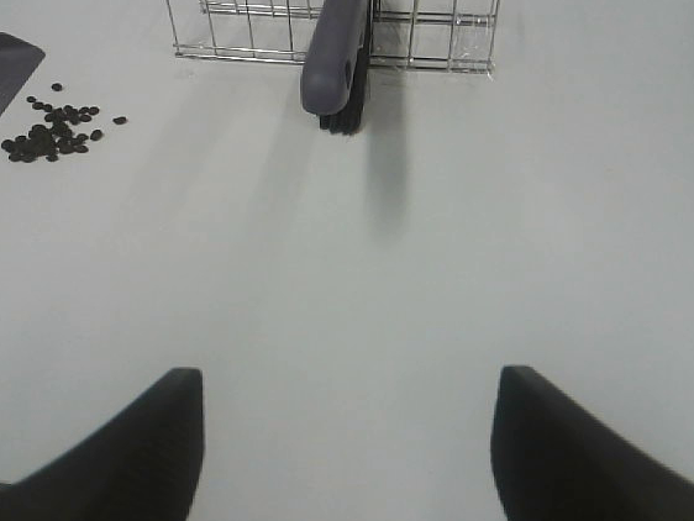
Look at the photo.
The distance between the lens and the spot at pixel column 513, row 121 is 52 cm.
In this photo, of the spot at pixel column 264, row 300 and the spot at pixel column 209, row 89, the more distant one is the spot at pixel column 209, row 89.
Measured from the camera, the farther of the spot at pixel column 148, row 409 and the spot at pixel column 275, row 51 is the spot at pixel column 275, row 51.
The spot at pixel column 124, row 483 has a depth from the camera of 8 cm.
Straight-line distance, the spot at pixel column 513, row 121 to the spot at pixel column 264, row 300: 27 cm.
